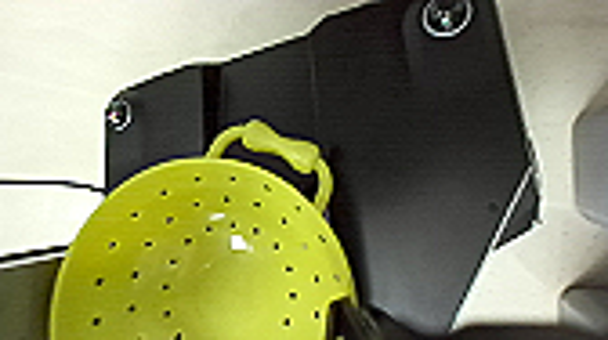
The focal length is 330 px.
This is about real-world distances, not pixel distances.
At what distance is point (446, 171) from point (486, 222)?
66mm

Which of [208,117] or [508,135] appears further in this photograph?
[208,117]

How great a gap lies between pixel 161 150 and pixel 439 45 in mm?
438

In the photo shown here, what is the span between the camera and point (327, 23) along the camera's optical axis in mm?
443

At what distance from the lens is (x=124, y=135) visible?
57.3cm

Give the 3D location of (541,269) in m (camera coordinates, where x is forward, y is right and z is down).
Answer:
(0.569, 0.415, 0.174)

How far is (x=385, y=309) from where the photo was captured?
1.190ft

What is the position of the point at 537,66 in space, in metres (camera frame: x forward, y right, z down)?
(0.581, 0.417, -0.184)

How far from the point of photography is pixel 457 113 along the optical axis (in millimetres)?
374

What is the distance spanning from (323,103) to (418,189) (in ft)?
0.53

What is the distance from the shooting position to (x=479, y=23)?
0.38 m

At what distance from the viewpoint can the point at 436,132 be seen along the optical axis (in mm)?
379

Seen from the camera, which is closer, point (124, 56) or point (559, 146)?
point (559, 146)

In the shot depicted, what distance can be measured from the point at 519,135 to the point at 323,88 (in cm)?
23.1

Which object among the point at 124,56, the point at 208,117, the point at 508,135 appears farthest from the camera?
the point at 124,56

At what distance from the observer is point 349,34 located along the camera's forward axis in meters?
0.43

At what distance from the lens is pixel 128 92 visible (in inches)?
22.93
